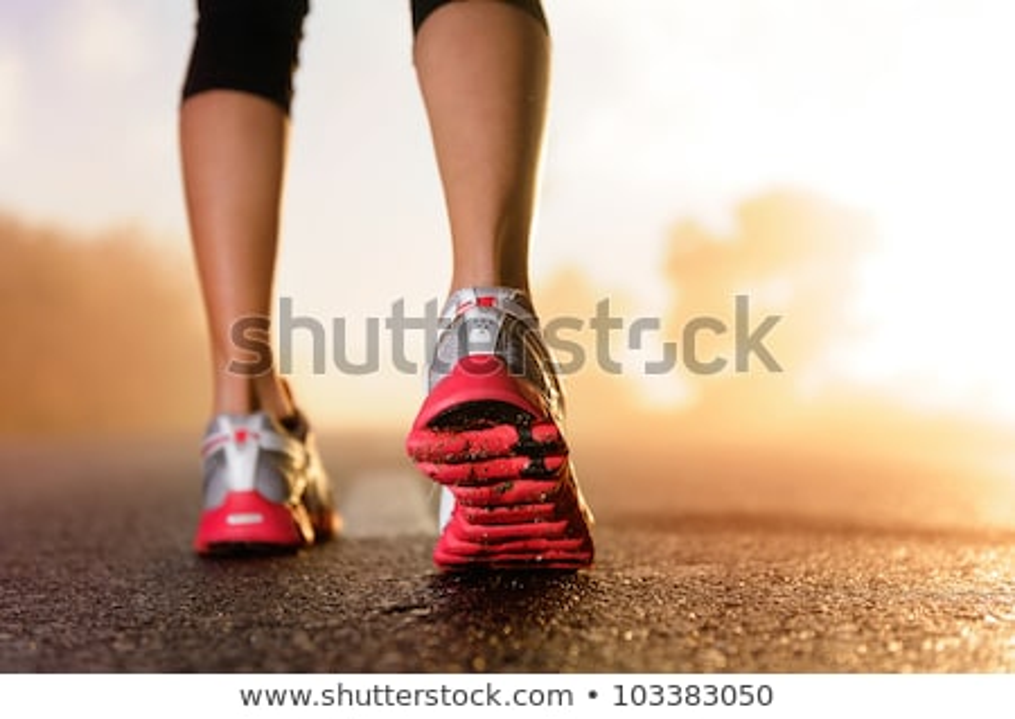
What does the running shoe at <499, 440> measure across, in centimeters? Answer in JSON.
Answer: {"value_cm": 9.9}
